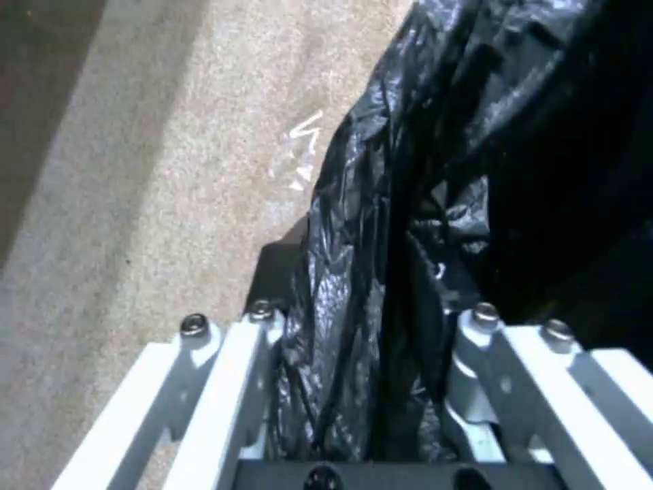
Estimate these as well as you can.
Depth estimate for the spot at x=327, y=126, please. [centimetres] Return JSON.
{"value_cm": 36.1}
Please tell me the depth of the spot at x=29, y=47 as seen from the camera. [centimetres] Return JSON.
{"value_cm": 41.3}
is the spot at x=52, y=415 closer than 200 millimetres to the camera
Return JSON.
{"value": false}
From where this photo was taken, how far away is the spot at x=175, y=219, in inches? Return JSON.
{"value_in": 13.7}
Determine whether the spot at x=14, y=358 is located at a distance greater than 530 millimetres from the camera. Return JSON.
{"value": false}
